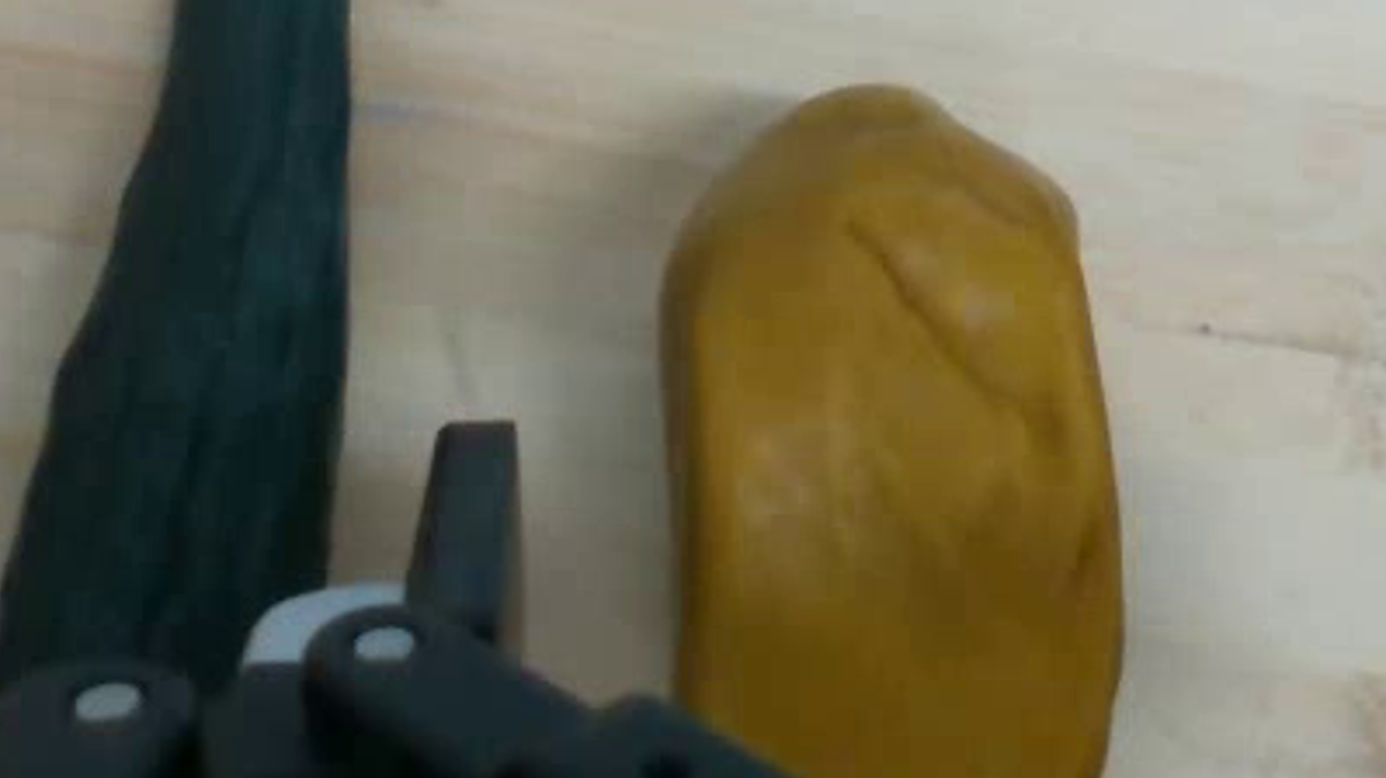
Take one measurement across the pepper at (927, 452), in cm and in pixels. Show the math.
Real size ≈ 4.5 cm
Edge pixels: (673, 463), (1110, 445)
Apparent size = √((1110 − 673)² + (463 − 445)²) = 437 px
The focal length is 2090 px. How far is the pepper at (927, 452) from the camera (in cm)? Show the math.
Depth = focal length × real size / apparent size = 2090 × 4.5 / 437 = 21.5 cm
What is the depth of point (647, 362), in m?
0.266
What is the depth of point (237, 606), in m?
0.224
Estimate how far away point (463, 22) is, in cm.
27.3
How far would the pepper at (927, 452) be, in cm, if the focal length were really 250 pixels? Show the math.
Depth = focal length × real size / apparent size = 250 × 4.5 / 437 = 2.6 cm
